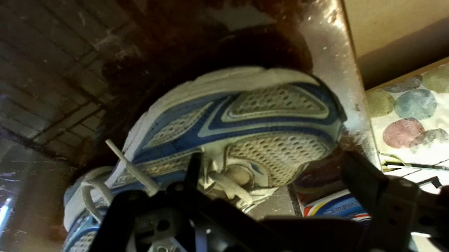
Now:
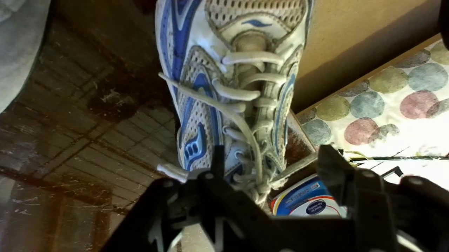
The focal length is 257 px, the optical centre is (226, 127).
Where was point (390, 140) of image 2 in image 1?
[436, 147]
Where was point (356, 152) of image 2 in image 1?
[393, 155]
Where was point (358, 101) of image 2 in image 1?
[406, 98]
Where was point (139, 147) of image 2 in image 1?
hidden
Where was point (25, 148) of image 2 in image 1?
out of view
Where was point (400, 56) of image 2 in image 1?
out of view
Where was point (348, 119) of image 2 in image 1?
[390, 117]
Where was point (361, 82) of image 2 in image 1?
[412, 77]
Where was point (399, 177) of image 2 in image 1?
[437, 187]
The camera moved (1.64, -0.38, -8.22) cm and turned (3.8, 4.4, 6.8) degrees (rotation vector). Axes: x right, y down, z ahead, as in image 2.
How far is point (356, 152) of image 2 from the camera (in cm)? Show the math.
Same point in image 1: (393, 155)
Lens distortion: small
Corrected for the turn = (393, 155) rotated by (-3.8, -4.4, -6.8) degrees = (370, 153)
Parallax in x = 370 − 356 = 14 px
Pixels from centre = 370 − 226 = 144 px
Depth = (focal length × move right − pixels from centre × move ahead) / parallax = (257 × 1.64 − 144 × (-8.22)) / 14 = (421.48 − (-1183.68)) / 14 = 1605.16 / 14 = 114.7 cm
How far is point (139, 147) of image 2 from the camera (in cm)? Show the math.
Same point in image 1: hidden, so can't triangulate
Estimated depth ≈ 27.7 cm
